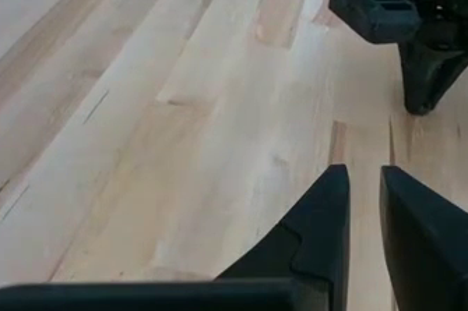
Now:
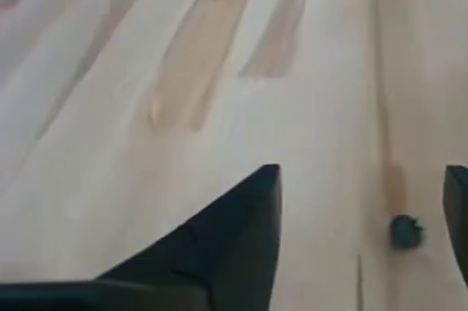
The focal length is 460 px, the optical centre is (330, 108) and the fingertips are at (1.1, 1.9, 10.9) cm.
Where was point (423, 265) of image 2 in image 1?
[425, 130]
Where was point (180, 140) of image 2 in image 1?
[277, 53]
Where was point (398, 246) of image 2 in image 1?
[409, 109]
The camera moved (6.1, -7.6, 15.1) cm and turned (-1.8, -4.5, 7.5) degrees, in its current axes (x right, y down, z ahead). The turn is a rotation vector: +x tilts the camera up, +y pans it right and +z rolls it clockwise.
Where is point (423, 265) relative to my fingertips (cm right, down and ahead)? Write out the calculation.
Same point in image 1: (425, 130)
Lens distortion: small
With the camera's turn undone = (425, 130) rotated by (1.8, 4.5, -7.5) degrees = (464, 101)
Shift in y = 101 − 265 = -164 px
Pixels from centre = 101 − 108 = -7 px
Depth = (focal length × move down − pixels from centre × move ahead) ÷ shift = (460 × (-7.6) − (-7) × 15.1) ÷ (-164) = (-3496 − (-105.7)) ÷ (-164) = -3390.3 ÷ (-164) = 20.7 cm
Right of the camera = (x − centre x) × depth ÷ focal length = (423 − 330) × 20.7 ÷ 460 = 4.2 cm
Down from the camera = (y − centre y) × depth ÷ focal length = (265 − 108) × 20.7 ÷ 460 = 7.1 cm
Offset = (right, down, depth) − fingertips = (4.2, 7.1, 20.7) − (1.1, 1.9, 10.9) = (3.1, 5.2, 9.8) cm
Would closing now pinch that exact spot? no
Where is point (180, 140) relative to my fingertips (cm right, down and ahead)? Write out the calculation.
Same point in image 1: (277, 53)
Lens distortion: small
With the camera's turn undone = (277, 53) rotated by (1.8, 4.5, -7.5) degrees = (305, 44)
Shift in x = 305 − 180 = 125 px
Pixels from centre = 305 − 330 = -25 px
Depth = (focal length × move right − pixels from centre × move ahead) ÷ shift = (460 × 6.1 − (-25) × 15.1) ÷ 125 = (2806 − (-377.5)) ÷ 125 = 3183.5 ÷ 125 = 25.5 cm
Right of the camera = (x − centre x) × depth ÷ focal length = (180 − 330) × 25.5 ÷ 460 = -8.3 cm
Down from the camera = (y − centre y) × depth ÷ focal length = (140 − 108) × 25.5 ÷ 460 = 1.8 cm
Offset = (right, down, depth) − fingertips = (-8.3, 1.8, 25.5) − (1.1, 1.9, 10.9) = (-9.4, -0.1, 14.6) cm
Would closing now pinch that exact spot? no
